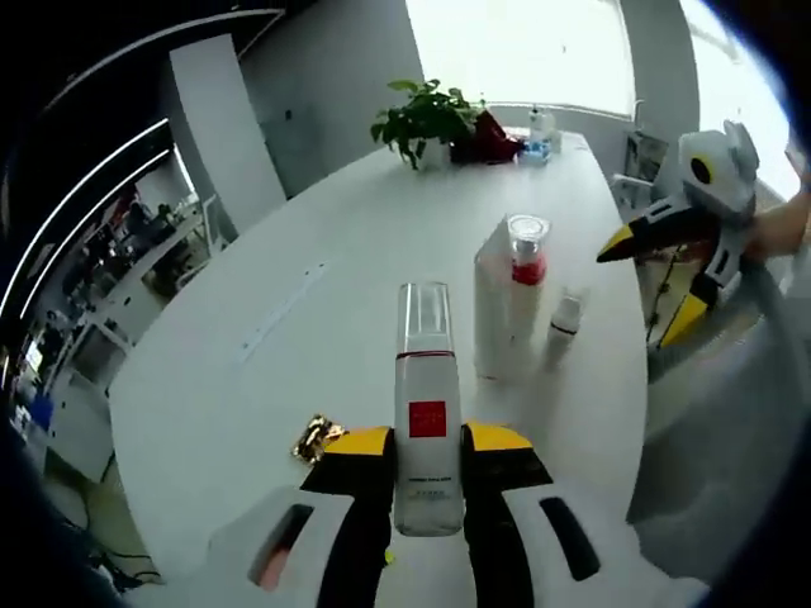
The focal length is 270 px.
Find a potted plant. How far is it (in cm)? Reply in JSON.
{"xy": [437, 119], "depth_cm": 70.2}
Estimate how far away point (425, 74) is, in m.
1.681
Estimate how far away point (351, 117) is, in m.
2.194
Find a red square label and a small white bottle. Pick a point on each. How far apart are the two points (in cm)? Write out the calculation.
Red square label: at (426, 414), depth ≈ 10.1 cm
Small white bottle: at (428, 506), depth ≈ 8.3 cm
Offset across the image ≈ 3.4 cm
Depth offset = 10.1 − 8.3 = 1.8 cm
Total distance = √(offset across the image² + depth offset²) = √(3.4² + 1.8²) = 3.8 cm
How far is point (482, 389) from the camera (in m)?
0.283
